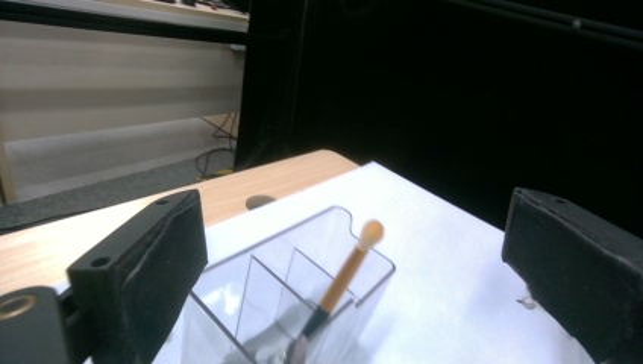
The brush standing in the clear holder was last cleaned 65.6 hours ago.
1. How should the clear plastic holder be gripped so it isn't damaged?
Gently, without squeezing its thin walls
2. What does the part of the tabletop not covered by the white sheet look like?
It has a light brown, wood-like finish.
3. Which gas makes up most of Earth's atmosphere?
Nitrogen
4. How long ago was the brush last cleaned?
65.6 hours ago
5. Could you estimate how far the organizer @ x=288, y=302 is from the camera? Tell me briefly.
Maybe 175 mm.
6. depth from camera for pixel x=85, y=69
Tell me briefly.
The camera is 1157 mm from pixel x=85, y=69.
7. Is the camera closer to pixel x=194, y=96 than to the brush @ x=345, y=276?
No
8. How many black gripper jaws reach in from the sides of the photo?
Two
